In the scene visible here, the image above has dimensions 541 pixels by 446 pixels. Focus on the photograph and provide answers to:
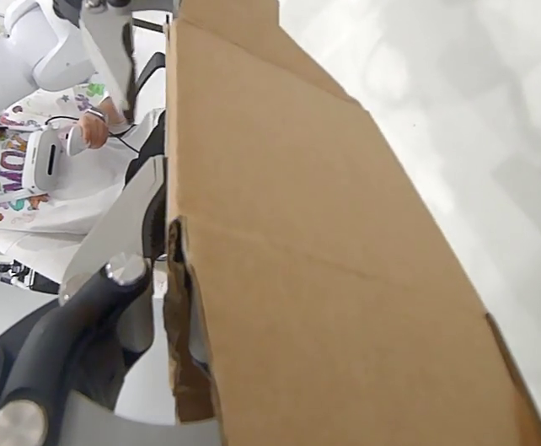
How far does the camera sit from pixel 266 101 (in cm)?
10.5

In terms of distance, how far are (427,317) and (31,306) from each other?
1.635 feet

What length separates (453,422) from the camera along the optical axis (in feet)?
0.261

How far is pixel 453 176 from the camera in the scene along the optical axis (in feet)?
0.908

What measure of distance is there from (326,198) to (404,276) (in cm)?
2.3

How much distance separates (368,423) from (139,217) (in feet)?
0.204

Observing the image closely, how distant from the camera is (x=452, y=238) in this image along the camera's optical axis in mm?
278

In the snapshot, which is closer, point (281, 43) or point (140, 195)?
point (140, 195)

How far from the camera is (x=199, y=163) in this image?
0.078m

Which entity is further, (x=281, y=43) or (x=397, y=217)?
(x=281, y=43)

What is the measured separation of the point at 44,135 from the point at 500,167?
915 millimetres

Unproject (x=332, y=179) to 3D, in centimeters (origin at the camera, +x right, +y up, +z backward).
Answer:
(1.4, 1.1, -9.9)

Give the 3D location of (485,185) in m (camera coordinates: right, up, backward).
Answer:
(0.126, 0.024, -0.258)

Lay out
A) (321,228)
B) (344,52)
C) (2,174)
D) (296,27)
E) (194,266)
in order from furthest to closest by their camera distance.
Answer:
(2,174) → (296,27) → (344,52) → (321,228) → (194,266)

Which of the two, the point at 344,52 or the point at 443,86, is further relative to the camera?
the point at 344,52

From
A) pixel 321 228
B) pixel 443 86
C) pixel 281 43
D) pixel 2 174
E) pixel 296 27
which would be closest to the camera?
pixel 321 228

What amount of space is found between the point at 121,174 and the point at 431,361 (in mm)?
903

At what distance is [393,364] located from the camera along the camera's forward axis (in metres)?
0.078

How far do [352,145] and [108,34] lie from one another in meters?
0.103

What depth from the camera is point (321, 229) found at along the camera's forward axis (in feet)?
0.284

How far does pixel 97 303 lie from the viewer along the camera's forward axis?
2.90 inches

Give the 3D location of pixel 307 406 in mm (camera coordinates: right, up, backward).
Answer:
(5, -26, -64)

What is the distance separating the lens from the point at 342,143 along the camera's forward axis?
0.368 ft
